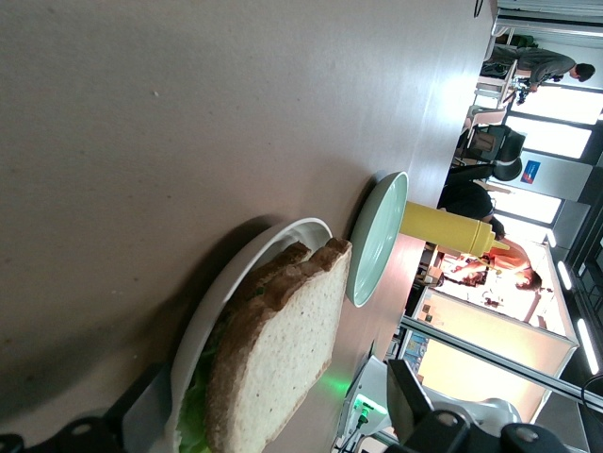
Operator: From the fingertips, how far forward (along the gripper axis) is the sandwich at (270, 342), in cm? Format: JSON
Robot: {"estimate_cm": 3.6}
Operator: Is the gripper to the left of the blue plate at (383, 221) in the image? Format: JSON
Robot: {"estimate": true}
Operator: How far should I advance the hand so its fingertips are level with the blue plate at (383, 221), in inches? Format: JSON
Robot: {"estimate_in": 16.1}
